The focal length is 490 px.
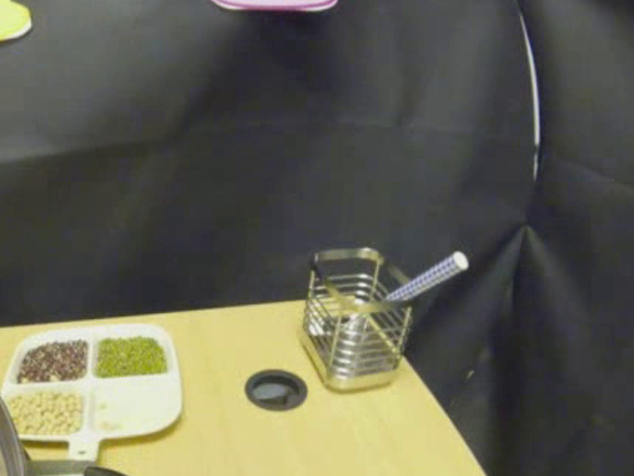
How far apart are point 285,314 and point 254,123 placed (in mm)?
256

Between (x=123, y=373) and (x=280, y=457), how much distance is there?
16.7 centimetres

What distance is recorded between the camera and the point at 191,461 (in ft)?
0.966

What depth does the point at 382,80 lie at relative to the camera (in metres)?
0.613

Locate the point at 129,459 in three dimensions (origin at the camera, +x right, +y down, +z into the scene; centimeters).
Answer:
(-12.3, 18.0, 28.6)

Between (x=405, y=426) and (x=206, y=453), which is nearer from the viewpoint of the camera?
(x=206, y=453)

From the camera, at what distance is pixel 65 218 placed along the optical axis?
51.0cm

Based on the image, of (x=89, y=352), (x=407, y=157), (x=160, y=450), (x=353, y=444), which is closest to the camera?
(x=160, y=450)

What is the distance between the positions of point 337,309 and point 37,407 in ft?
0.882

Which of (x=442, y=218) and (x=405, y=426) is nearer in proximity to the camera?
(x=405, y=426)

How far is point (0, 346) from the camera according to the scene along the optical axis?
398mm

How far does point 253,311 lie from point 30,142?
0.339 metres

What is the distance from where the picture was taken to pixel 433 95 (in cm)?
64.2

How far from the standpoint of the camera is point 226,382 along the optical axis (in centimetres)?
39.2

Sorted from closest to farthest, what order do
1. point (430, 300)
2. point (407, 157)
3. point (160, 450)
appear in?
point (160, 450) < point (407, 157) < point (430, 300)

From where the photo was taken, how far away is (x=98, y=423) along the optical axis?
308 mm

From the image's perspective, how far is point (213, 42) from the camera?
1.708ft

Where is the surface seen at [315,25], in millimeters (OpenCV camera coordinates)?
(34, -302, 562)

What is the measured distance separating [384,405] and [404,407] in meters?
0.018

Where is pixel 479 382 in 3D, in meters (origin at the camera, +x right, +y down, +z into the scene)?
(0.328, 0.263, 0.818)

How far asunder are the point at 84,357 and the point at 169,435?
137 mm

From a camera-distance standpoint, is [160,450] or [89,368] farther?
[89,368]

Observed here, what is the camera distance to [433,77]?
636 millimetres
